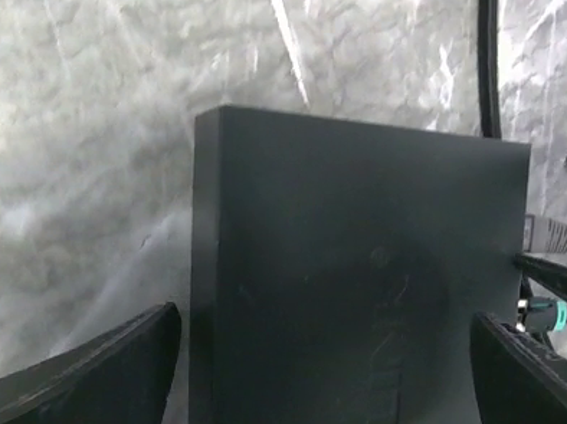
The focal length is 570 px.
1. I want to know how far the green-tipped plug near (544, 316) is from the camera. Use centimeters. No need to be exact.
about 19 cm
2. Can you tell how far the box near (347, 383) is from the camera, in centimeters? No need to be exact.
about 15 cm
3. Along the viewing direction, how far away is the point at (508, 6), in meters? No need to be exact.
about 0.20 m
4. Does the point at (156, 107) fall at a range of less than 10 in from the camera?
yes
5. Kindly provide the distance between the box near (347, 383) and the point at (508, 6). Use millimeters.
about 143 mm
